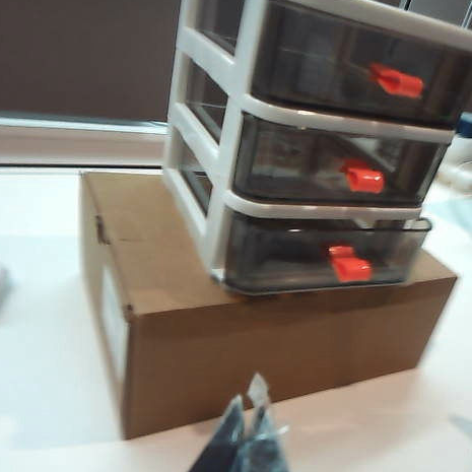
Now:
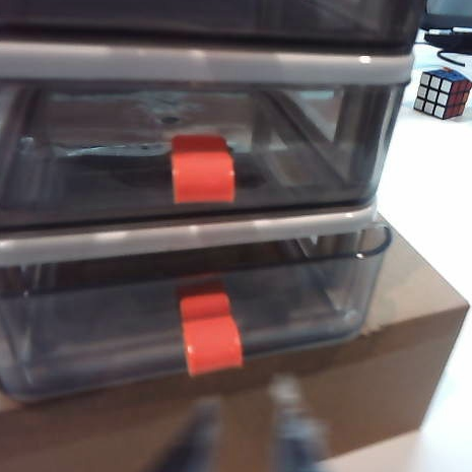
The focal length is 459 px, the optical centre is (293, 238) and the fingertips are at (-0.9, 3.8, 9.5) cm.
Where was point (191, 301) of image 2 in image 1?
[335, 248]
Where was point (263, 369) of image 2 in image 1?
[353, 299]
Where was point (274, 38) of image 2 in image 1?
[403, 117]
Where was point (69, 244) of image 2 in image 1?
[292, 209]
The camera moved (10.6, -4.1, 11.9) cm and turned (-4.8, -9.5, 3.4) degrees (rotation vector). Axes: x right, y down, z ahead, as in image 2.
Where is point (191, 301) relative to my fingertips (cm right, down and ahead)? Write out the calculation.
In image 1: (335, 248)
Lens distortion: small
With the camera's turn undone = (335, 248) rotated by (4.8, 9.5, -3.4) degrees = (413, 204)
Parallax in x = 413 - 191 = 222 px
Pixels from centre = 413 - 293 = 120 px
Depth = (focal length × move right - pixels from centre × move ahead) / parallax = (459 × 10.6 - 120 × 11.9) / 222 = (4865.4 - 1428) / 222 = 3437.4 / 222 = 15.5 cm
Right of the camera = (x - centre x) × depth / focal length = (191 - 293) × 15.5 / 459 = -3.4 cm
Down from the camera = (y - centre y) × depth / focal length = (301 - 238) × 15.5 / 459 = 2.1 cm
From the fingertips = (right, down, depth) - fingertips = (-3.4, 2.1, 15.5) - (-0.9, 3.8, 9.5) = (-2.5, -1.7, 6.0) cm
Would closing now pinch that exact spot? no
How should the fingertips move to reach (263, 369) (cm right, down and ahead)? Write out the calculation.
In image 1: (353, 299)
Lens distortion: small
With the camera's turn undone = (353, 299) rotated by (4.8, 9.5, -3.4) degrees = (435, 256)
Parallax in x = 435 - 263 = 172 px
Pixels from centre = 435 - 293 = 142 px
Depth = (focal length × move right - pixels from centre × move ahead) / parallax = (459 × 10.6 - 142 × 11.9) / 172 = (4865.4 - 1689.8) / 172 = 3175.6 / 172 = 18.5 cm
Right of the camera = (x - centre x) × depth / focal length = (263 - 293) × 18.5 / 459 = -1.2 cm
Down from the camera = (y - centre y) × depth / focal length = (369 - 238) × 18.5 / 459 = 5.3 cm
From the fingertips = (right, down, depth) - fingertips = (-1.2, 5.3, 18.5) - (-0.9, 3.8, 9.5) = (-0.3, 1.5, 9.0) cm
Would closing now pinch that exact spot? no
